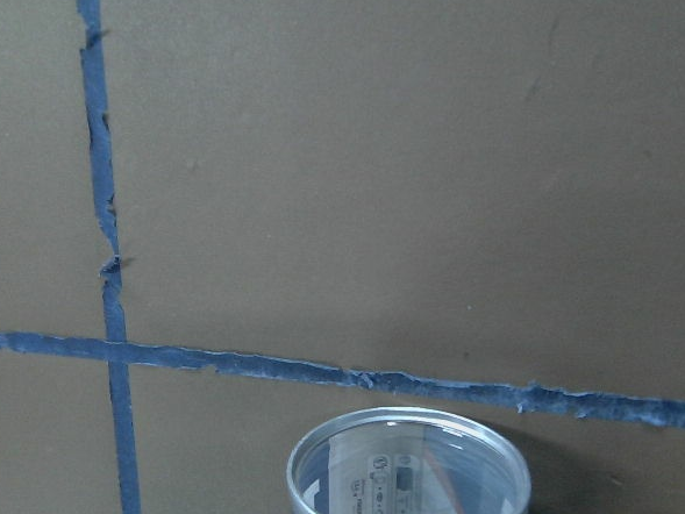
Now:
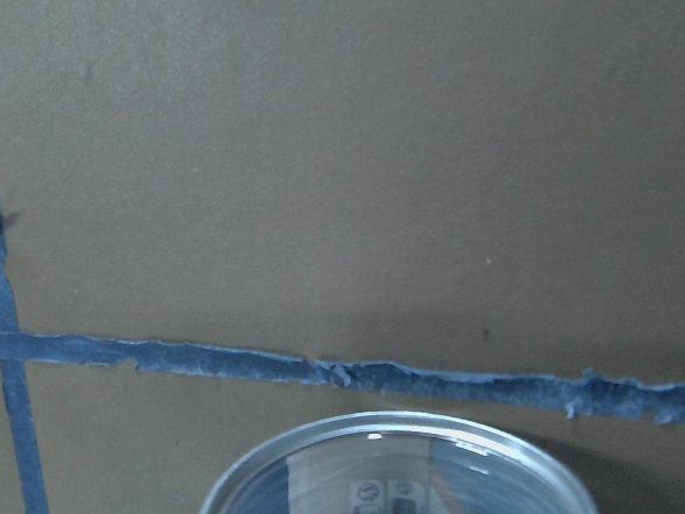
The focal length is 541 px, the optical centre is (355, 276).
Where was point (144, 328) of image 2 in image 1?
[224, 343]
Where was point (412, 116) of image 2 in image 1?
[421, 211]
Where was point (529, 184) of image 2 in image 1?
[496, 259]
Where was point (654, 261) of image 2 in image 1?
[574, 312]
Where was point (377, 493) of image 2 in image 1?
[386, 463]
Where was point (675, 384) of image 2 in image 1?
[587, 392]
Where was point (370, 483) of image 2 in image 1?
[382, 456]
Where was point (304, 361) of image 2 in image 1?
[340, 369]
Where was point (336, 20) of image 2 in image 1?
[373, 146]
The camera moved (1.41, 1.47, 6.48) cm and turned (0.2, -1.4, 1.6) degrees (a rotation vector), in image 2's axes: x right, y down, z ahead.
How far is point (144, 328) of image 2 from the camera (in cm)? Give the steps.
Same point in image 1: (224, 343)
Lens distortion: small
Without the rotation = (224, 343) rotated by (-0.2, 1.4, -1.6) degrees = (240, 348)
Parallax in x = 240 - 144 = 96 px
Pixels from centre = 240 - 355 = -115 px
Depth = (focal length · move right - pixels from centre · move ahead) / parallax = (541 · 1.41 - (-115) · 6.48) / 96 = (762.81 - (-745.2)) / 96 = 1508.01 / 96 = 15.7 cm
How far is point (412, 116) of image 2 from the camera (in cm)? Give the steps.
Same point in image 1: (421, 211)
Lens distortion: small
Without the rotation = (421, 211) rotated by (-0.2, 1.4, -1.6) degrees = (433, 211)
Parallax in y = 211 - 116 = 95 px
Pixels from centre = 211 - 276 = -65 px
Depth = (focal length · move down - pixels from centre · move ahead) / parallax = (541 · 1.47 - (-65) · 6.48) / 95 = (795.27 - (-421.2)) / 95 = 1216.47 / 95 = 12.8 cm
